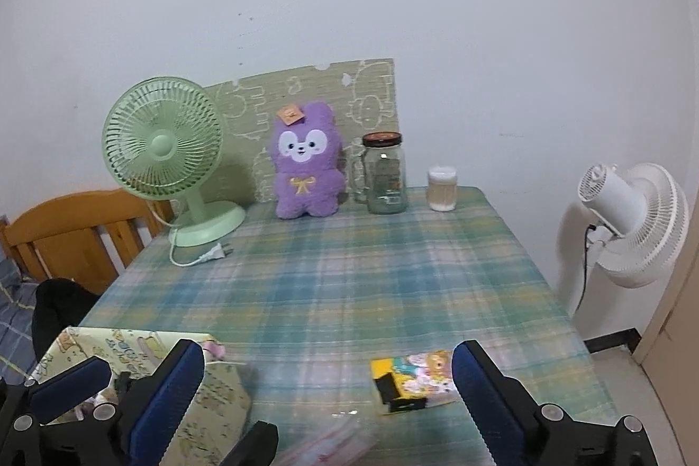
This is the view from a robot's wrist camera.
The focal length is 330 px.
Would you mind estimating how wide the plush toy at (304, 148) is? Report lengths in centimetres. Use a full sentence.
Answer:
To fit around the plush toy at (304, 148), the fingers should spread 12.0 cm.
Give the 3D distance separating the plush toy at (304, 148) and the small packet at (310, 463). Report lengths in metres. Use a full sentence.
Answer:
Going straight from the plush toy at (304, 148) to the small packet at (310, 463) covers 0.508 m.
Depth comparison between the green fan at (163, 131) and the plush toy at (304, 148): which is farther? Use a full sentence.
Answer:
Out of the green fan at (163, 131) and the plush toy at (304, 148), the one further from the camera is the plush toy.
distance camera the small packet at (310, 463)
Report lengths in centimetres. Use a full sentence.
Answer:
The small packet at (310, 463) lies at roughly 21.0 cm from the camera.
